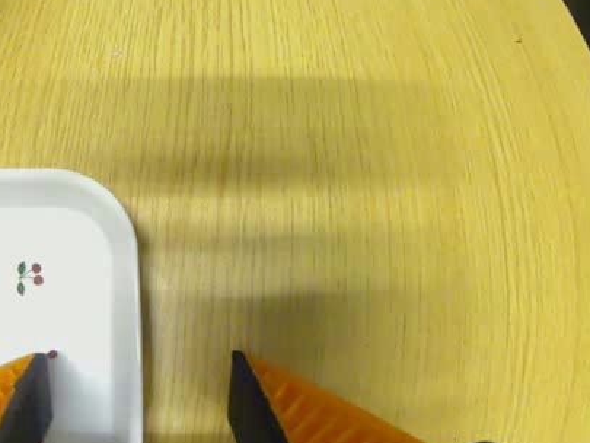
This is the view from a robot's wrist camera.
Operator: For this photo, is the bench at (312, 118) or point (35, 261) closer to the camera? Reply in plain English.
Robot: Of the bench at (312, 118) and point (35, 261), nearest the camera position is point (35, 261).
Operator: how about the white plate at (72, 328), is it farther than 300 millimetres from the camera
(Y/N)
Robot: N.
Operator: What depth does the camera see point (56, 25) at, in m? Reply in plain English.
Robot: Point (56, 25) is at a depth of 0.169 metres.
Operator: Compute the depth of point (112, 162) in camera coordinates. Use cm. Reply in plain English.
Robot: Along the camera's viewing axis, point (112, 162) is 15.6 centimetres out.
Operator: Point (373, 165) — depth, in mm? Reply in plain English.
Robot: Point (373, 165) appears at a camera distance of 174 millimetres.
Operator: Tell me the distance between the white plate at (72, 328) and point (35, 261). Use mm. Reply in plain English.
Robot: The distance of the white plate at (72, 328) from point (35, 261) is about 30 millimetres.
